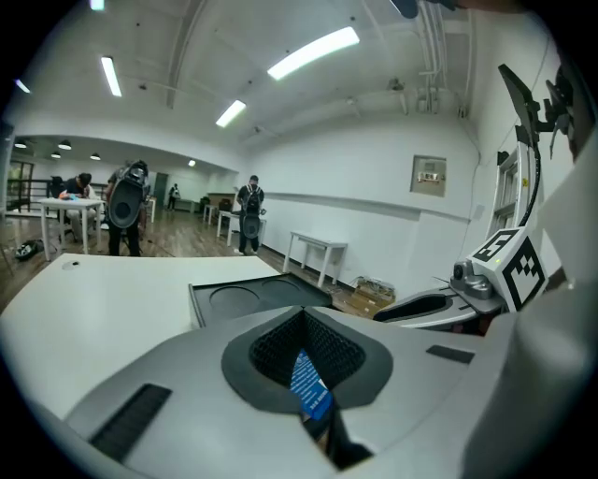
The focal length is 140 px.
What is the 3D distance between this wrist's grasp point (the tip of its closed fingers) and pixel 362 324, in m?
0.047

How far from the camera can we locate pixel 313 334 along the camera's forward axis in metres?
0.088

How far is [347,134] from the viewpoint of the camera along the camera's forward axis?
215.2 centimetres

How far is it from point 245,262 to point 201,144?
14.902 feet

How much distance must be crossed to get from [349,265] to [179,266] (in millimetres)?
2217

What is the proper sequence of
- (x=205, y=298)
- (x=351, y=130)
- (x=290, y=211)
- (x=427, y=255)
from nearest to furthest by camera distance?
(x=205, y=298) < (x=427, y=255) < (x=351, y=130) < (x=290, y=211)

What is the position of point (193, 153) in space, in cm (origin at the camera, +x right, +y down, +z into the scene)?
(-300.1, -237.0, 305.5)

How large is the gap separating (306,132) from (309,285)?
11.345 feet

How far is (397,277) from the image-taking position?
68.45 inches

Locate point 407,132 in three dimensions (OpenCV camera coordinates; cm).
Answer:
(161.5, -160.7, 153.4)

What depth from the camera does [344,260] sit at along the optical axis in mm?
2273

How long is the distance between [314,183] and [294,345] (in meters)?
2.773

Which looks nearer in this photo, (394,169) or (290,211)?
(394,169)

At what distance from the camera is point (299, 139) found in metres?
2.848

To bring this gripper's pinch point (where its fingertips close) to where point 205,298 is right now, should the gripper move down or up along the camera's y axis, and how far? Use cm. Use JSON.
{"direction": "down", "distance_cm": 4.1}

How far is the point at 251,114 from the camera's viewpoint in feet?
8.500

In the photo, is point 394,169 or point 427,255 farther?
point 394,169

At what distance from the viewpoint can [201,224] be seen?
4.271 metres

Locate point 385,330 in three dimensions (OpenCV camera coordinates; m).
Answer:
(0.044, 0.049, 0.060)

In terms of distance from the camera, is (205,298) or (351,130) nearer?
(205,298)

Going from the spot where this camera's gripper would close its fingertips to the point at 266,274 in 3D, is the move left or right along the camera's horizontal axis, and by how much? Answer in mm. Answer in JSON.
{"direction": "left", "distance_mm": 132}

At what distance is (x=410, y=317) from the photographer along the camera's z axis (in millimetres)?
116

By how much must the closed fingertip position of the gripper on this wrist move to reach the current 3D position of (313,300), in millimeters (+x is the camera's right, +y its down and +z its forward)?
(17, 71, 158)

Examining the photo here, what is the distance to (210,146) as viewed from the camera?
328.8cm

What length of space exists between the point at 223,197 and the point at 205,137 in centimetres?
215.8

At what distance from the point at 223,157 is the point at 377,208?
174.79 inches

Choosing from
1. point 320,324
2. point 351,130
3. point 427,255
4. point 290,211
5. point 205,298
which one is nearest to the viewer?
point 320,324
